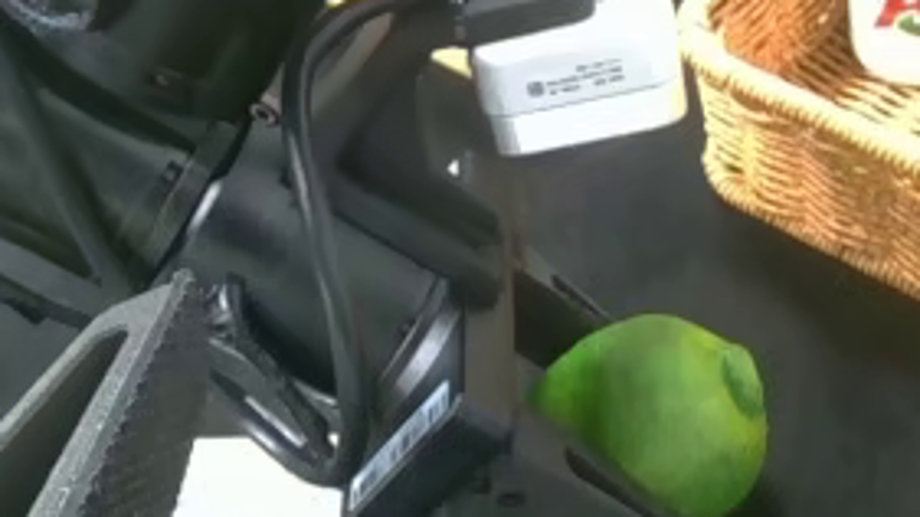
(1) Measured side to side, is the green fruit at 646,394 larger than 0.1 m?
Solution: No.
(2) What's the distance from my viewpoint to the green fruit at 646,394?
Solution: ~0.279 m.
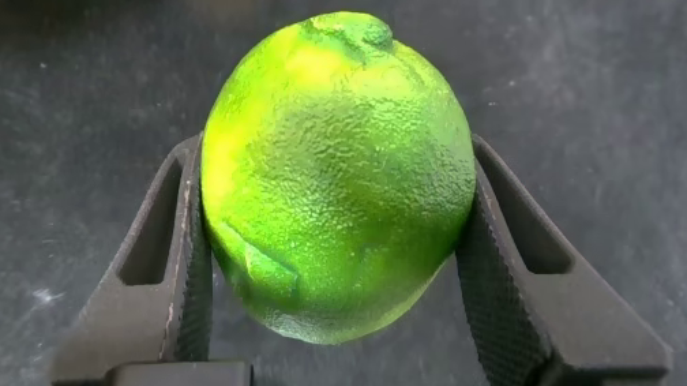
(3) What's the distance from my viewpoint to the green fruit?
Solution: ~0.072 m.
